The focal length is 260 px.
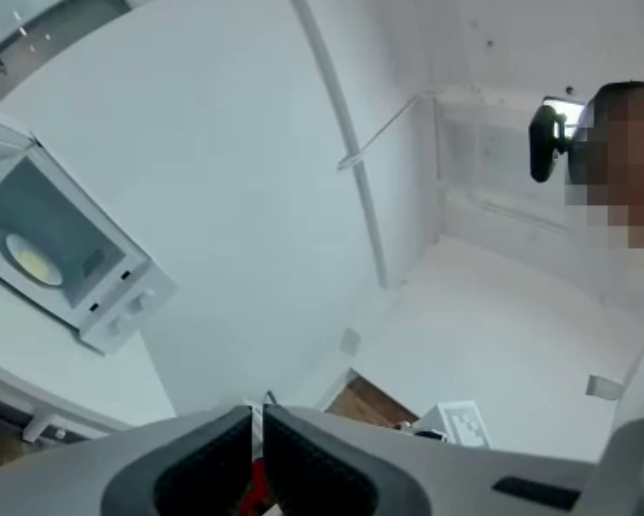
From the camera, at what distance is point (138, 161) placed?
701mm

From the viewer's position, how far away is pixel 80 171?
1.867 feet

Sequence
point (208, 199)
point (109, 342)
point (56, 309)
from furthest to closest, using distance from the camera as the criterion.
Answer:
point (208, 199) > point (109, 342) > point (56, 309)

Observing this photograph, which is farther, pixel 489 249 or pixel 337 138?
pixel 489 249

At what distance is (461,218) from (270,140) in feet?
6.829

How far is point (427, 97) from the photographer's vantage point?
1.787 m

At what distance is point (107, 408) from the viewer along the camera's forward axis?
1.084 ft

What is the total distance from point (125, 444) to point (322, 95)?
1412mm

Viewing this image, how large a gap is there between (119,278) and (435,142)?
228.8 centimetres

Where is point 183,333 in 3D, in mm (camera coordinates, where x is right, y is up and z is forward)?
(-606, -341, 1019)

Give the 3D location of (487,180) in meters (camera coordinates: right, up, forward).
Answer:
(1.463, 0.678, 2.164)

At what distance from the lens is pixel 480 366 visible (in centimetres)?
176.2

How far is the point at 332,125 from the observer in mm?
1288

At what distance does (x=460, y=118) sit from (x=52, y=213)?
247.1cm

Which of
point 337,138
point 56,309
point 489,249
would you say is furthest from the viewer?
point 489,249

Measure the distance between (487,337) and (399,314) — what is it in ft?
2.357

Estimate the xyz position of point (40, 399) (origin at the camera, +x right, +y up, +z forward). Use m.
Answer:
(-0.413, -0.215, 0.216)

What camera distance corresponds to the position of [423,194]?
216.5 cm

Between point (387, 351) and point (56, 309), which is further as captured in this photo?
point (387, 351)

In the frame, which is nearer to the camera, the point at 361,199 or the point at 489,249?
the point at 361,199

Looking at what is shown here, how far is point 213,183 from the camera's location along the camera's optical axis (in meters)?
0.927

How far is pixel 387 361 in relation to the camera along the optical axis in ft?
6.419

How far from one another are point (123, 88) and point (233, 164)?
1.589 ft
